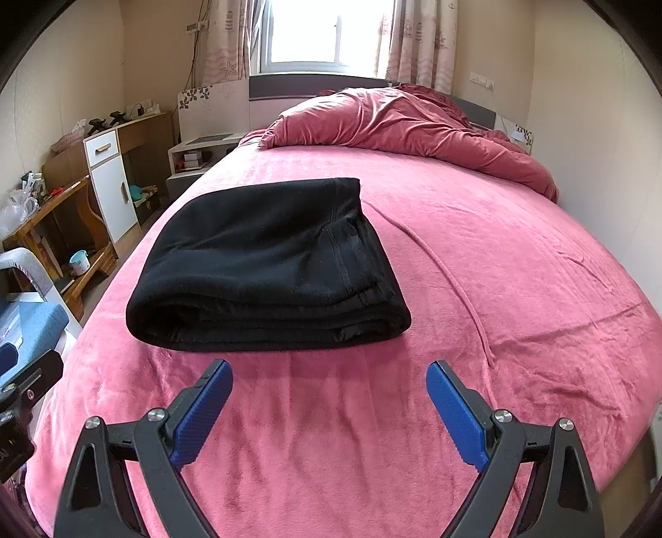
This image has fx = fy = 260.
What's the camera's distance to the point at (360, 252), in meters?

Somewhere near 0.26 m.

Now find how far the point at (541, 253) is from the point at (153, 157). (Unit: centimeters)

Approximately 240 cm.

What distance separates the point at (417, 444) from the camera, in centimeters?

I'd say 19 cm.

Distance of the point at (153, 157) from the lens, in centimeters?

Its depth is about 150 cm.

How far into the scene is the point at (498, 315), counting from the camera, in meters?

About 0.29 m.

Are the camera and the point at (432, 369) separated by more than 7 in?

No

